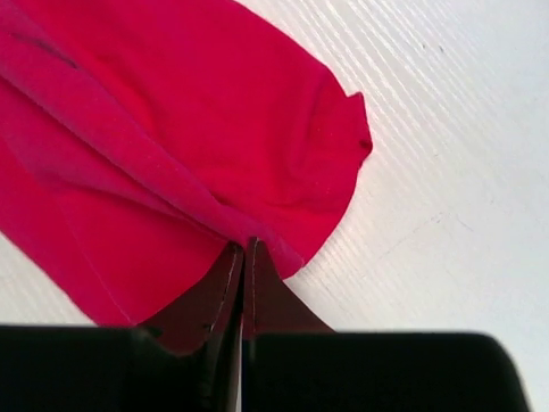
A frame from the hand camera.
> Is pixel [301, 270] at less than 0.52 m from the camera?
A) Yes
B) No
A
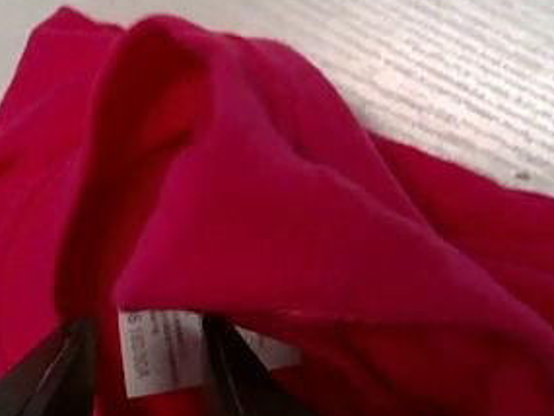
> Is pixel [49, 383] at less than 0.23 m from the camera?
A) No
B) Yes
B
